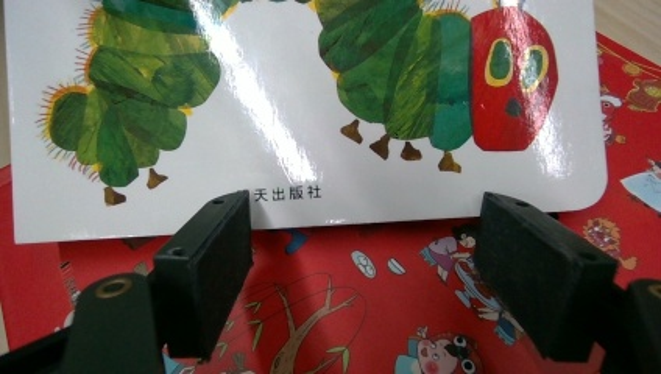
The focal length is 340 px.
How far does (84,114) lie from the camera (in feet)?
0.335

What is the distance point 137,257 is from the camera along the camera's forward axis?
11.3 centimetres

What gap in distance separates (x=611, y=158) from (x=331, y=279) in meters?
0.106

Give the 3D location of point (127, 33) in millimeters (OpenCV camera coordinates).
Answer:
(-62, -47, 102)

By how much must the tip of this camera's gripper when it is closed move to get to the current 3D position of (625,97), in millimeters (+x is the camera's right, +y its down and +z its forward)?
(103, -41, 15)

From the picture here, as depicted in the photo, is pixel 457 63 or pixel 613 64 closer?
pixel 457 63

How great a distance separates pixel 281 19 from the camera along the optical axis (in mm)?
97

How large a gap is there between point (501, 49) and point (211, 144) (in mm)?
89

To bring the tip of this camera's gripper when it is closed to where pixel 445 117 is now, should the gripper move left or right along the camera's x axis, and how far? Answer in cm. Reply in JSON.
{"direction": "right", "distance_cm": 2.3}

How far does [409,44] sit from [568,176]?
5.8 centimetres

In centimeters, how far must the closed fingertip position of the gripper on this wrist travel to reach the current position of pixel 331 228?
1.1

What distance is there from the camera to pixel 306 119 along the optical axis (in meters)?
0.090

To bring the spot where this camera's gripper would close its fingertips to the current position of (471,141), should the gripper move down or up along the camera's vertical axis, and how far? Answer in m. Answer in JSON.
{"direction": "up", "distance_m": 0.020}

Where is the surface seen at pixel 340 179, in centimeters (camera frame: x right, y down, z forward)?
(0.3, -0.2, 9.5)

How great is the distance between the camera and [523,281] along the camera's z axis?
0.072m

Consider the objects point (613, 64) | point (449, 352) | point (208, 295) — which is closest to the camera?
point (208, 295)

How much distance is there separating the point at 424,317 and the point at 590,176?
0.059m

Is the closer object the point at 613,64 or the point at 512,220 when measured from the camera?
the point at 512,220

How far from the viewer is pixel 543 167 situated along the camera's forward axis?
91 millimetres

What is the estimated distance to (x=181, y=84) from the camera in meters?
0.091

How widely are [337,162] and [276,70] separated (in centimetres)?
3.0

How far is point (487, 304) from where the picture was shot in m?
0.098

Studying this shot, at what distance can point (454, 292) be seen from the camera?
0.330ft

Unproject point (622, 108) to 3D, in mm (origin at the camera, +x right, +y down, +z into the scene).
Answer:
(109, -29, 126)

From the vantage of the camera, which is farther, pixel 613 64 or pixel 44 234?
pixel 613 64

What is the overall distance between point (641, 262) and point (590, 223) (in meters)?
0.016

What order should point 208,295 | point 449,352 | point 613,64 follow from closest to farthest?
point 208,295 → point 449,352 → point 613,64
